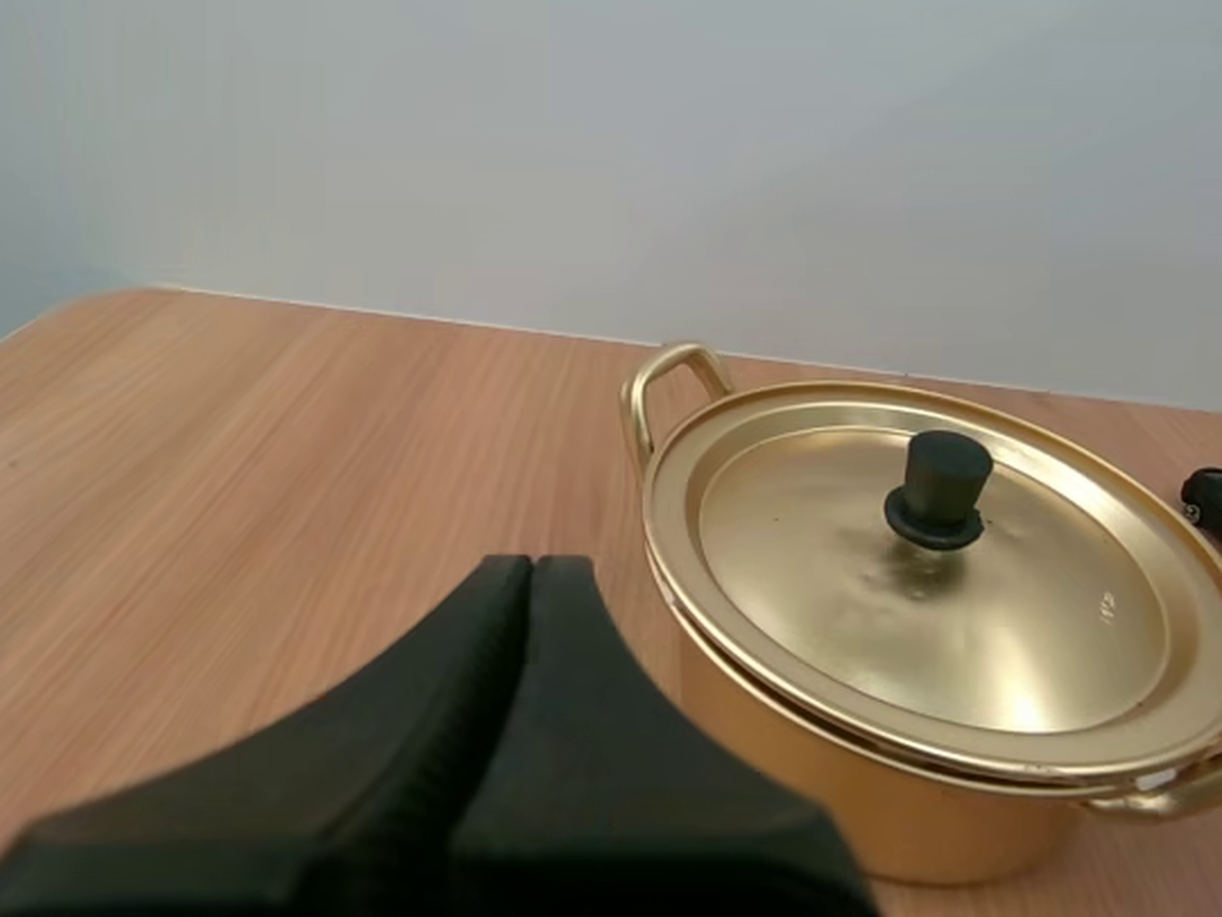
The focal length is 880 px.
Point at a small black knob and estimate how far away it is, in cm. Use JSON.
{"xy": [935, 515], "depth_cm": 24.6}
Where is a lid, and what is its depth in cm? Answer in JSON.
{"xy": [910, 560], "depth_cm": 24.4}
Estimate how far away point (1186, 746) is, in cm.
19.7
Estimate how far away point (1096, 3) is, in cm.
39.9
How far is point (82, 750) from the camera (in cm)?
25.3
